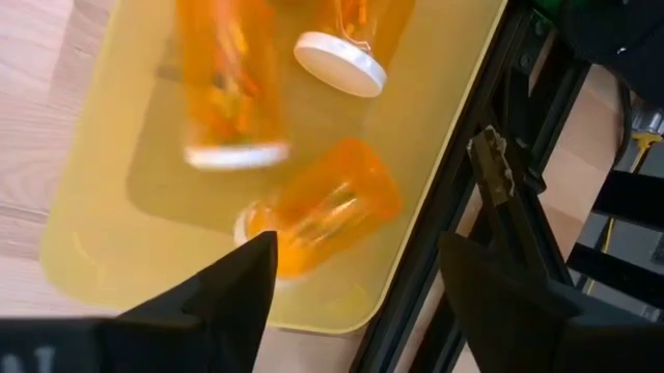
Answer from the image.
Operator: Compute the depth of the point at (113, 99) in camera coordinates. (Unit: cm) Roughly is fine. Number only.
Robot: 15
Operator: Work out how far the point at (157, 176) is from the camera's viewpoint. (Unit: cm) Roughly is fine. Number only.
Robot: 17
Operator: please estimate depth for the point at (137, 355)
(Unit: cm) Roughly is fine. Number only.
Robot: 4
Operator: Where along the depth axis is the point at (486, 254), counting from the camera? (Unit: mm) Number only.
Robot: 82
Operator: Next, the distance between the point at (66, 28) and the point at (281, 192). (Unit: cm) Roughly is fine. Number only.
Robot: 12
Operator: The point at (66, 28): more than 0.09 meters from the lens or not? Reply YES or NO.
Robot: YES.
